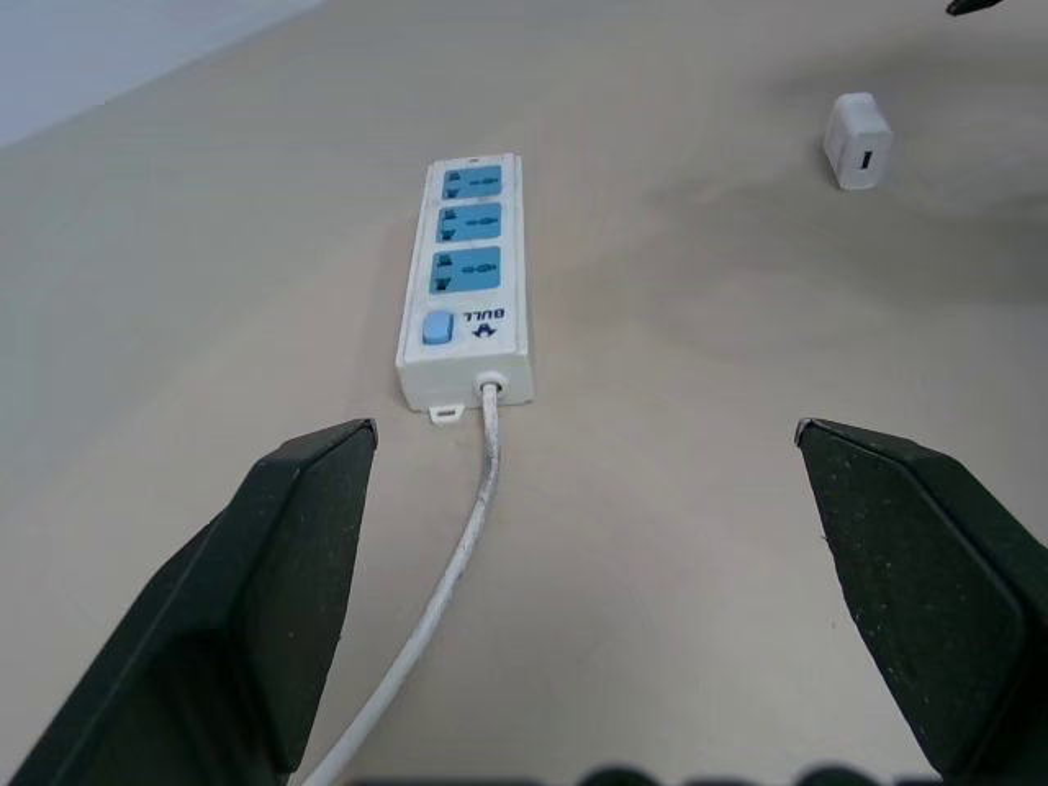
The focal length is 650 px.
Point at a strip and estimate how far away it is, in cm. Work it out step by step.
Pixel: (464, 280)
Edges: (405, 293), (526, 285)
Size in the image = sqrt((526 - 405)^2 + (293 - 285)^2) = 121 px
Actual size: about 5.7 cm
Depth = focal length * actual size / size in the image = 650 * 5.7 / 121 = 30.6 cm
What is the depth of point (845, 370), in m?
0.297
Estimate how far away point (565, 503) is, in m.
0.267
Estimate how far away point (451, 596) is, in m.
0.245
